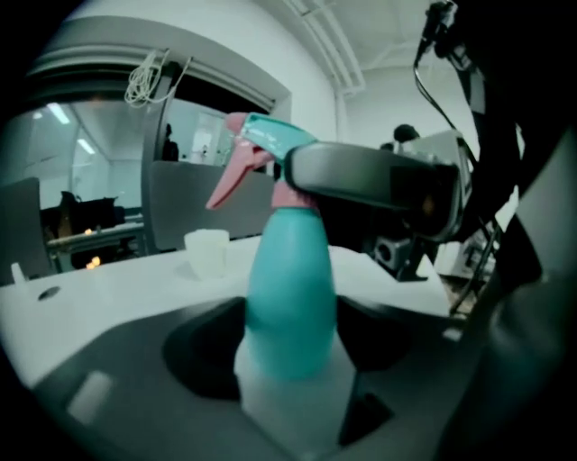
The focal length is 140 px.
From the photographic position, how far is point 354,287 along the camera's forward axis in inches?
8.62

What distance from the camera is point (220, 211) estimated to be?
40.2 centimetres

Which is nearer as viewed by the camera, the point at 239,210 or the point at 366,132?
the point at 239,210

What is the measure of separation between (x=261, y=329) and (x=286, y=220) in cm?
6.9

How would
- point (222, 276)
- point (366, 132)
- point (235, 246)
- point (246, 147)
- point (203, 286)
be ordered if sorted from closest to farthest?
point (246, 147)
point (203, 286)
point (222, 276)
point (235, 246)
point (366, 132)

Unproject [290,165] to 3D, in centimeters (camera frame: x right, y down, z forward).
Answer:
(0.0, -4.1, 7.8)

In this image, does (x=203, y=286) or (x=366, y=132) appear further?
(x=366, y=132)

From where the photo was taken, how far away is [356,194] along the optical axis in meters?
0.078

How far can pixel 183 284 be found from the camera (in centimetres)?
19.4

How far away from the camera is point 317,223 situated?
0.080m

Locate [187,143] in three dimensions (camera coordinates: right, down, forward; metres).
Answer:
(-3.087, -2.667, 3.101)

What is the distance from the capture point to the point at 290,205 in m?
0.095

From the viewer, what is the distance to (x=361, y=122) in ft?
5.074

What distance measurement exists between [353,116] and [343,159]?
249.6cm

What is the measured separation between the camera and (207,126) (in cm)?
337.6

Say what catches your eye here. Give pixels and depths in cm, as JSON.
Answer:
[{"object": "pink trigger", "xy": [236, 176], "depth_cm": 10.1}]

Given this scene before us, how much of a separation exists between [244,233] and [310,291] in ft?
1.490

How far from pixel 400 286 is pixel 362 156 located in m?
0.262
